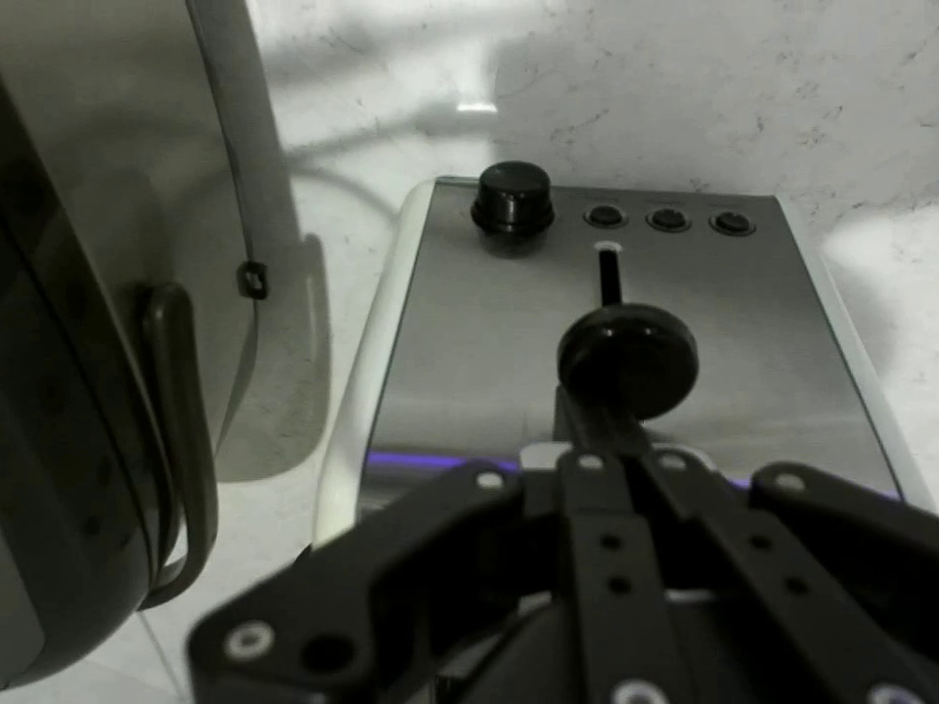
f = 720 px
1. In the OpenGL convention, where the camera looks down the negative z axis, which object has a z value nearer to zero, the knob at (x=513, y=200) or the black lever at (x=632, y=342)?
the black lever
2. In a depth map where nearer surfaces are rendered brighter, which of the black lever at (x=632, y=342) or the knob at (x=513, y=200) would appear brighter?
the black lever
